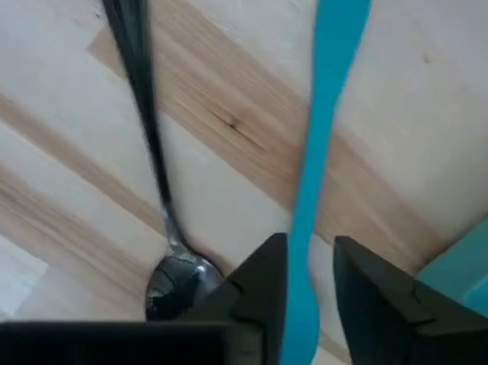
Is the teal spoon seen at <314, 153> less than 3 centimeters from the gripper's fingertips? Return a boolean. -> false
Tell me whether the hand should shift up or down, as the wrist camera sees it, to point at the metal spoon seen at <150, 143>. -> up
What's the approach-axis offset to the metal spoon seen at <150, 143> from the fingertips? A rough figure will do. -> approximately 5 centimeters
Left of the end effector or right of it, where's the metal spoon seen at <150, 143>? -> left
